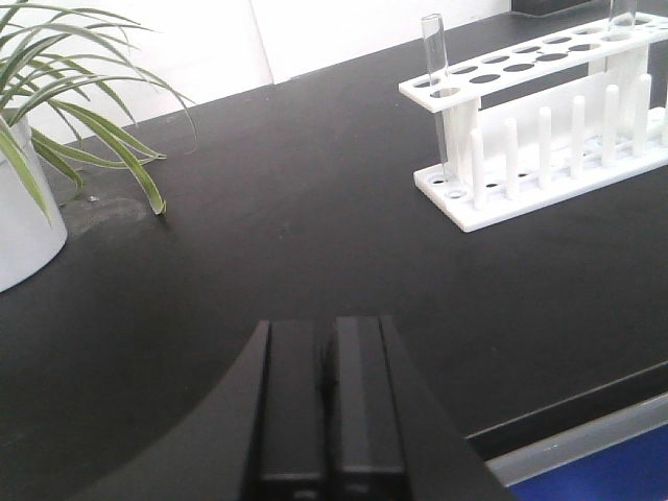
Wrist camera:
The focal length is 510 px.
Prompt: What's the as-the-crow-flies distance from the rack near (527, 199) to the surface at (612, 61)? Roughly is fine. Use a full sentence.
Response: The rack near (527, 199) and the surface at (612, 61) sit about 5 inches from each other.

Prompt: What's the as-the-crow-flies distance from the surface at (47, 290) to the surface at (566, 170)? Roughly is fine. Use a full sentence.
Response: The surface at (47, 290) and the surface at (566, 170) sit about 18 inches from each other.

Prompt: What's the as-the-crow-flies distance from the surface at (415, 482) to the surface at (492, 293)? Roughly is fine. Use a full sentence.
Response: The surface at (415, 482) and the surface at (492, 293) sit about 11 inches from each other.

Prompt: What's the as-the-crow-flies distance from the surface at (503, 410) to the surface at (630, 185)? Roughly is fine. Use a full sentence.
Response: The surface at (503, 410) and the surface at (630, 185) sit about 9 inches from each other.

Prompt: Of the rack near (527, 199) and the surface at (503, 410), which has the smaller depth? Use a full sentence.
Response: Depth-wise, of the rack near (527, 199) and the surface at (503, 410), the nearer is the surface at (503, 410).

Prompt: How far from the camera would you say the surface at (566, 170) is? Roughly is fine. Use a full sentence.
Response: Seen from the camera, the surface at (566, 170) lies at a depth of 17 inches.

